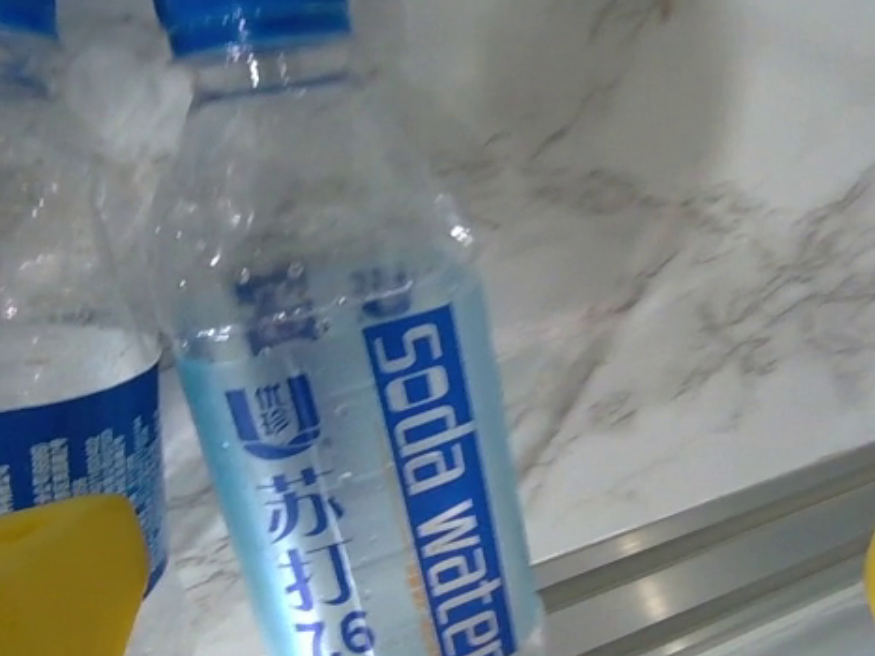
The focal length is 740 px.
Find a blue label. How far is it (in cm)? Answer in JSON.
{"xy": [415, 355], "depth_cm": 12.4}
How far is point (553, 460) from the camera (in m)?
0.209
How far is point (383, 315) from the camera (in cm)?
12.2
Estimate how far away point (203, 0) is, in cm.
11.5
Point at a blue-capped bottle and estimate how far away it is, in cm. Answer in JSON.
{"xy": [319, 283], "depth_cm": 12.1}
